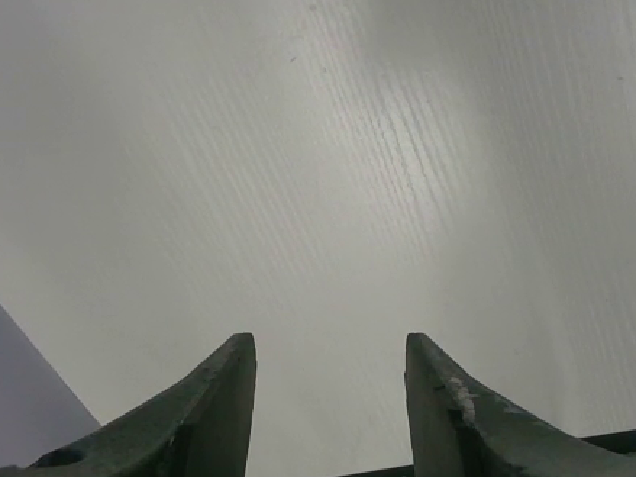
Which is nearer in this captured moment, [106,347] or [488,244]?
[488,244]

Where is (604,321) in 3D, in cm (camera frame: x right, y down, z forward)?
(15.3, 4.4, 29.3)

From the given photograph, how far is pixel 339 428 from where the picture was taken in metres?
0.368

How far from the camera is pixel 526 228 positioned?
10.84 inches

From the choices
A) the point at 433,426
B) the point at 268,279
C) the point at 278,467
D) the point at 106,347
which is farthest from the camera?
the point at 278,467

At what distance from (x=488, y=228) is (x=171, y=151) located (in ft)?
0.536

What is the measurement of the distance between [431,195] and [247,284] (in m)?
0.117

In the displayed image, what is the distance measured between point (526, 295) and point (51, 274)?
0.277 m

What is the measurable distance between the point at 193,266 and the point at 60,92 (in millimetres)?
111

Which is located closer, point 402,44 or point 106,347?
point 402,44

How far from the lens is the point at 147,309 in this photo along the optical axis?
0.346m

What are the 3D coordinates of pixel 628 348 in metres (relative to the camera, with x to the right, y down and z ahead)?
(0.170, 0.060, 0.299)

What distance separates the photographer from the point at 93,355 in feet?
1.231

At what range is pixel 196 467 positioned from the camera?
0.082m

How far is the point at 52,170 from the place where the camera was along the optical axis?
1.011 feet

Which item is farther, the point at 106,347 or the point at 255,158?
the point at 106,347

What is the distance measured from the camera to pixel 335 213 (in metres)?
0.290

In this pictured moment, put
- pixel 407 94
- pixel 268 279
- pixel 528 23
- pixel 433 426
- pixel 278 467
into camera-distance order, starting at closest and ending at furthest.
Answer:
pixel 433 426 → pixel 528 23 → pixel 407 94 → pixel 268 279 → pixel 278 467

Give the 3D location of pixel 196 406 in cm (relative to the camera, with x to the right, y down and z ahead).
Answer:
(-2.0, 2.8, 9.3)

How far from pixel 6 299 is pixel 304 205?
21.2 centimetres

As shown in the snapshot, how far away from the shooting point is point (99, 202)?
31.3cm

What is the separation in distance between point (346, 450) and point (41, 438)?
239 mm

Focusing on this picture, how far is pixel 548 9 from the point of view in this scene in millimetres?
227
